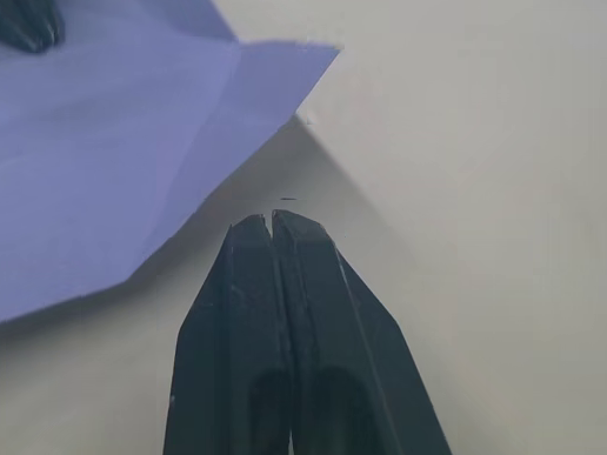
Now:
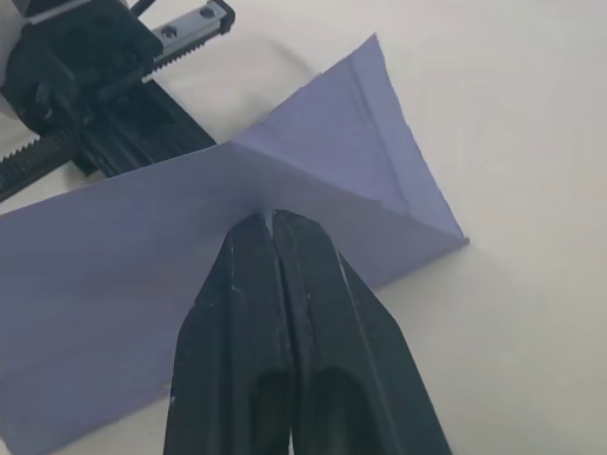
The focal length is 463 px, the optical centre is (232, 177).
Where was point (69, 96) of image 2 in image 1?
out of view
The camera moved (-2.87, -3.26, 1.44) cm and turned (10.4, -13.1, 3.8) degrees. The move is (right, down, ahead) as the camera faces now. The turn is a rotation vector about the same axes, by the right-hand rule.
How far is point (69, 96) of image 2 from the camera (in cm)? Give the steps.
Match in image 1: out of view, so can't triangulate
Estimated depth ≈ 14.0 cm
